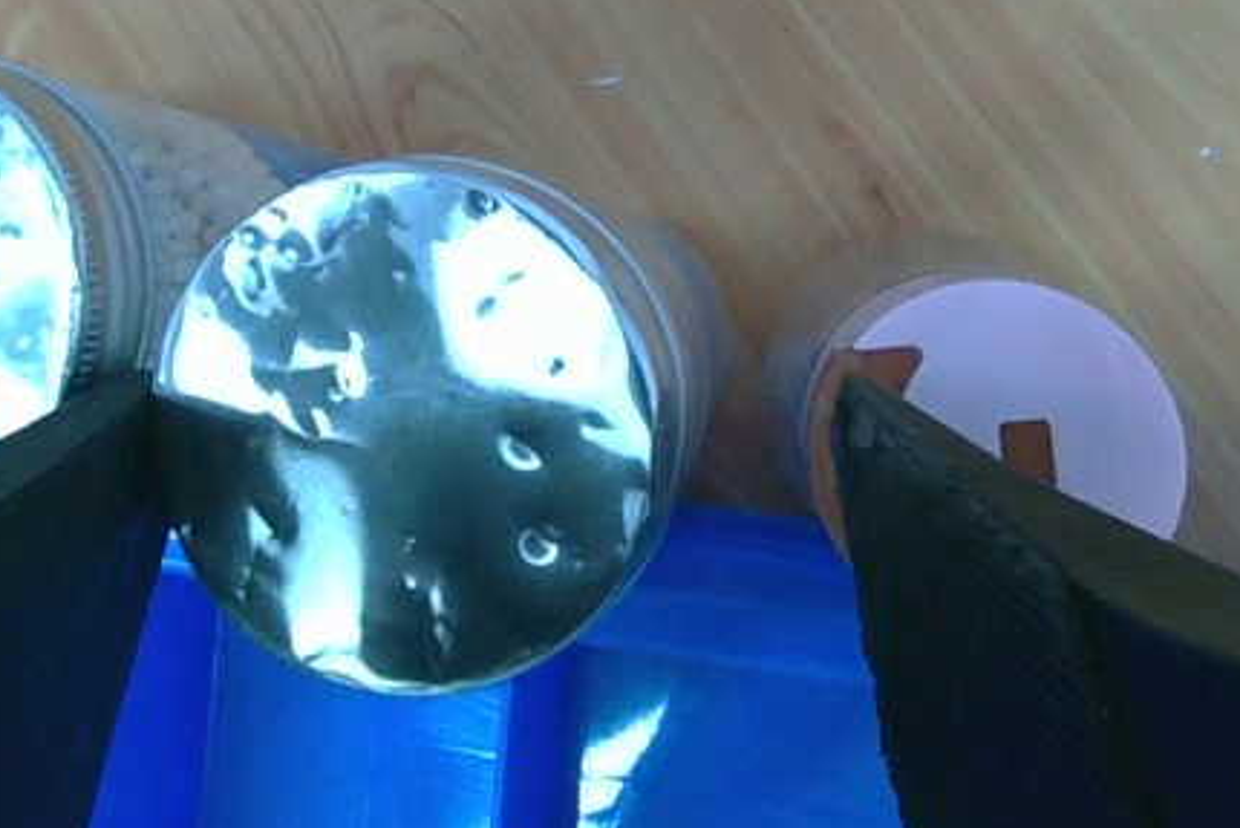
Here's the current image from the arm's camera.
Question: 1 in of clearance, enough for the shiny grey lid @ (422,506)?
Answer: no

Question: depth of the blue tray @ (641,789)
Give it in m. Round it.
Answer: 0.27 m

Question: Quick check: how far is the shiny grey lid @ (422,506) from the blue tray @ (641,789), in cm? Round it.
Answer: 17 cm

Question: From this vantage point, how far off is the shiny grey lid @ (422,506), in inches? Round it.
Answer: 5 in

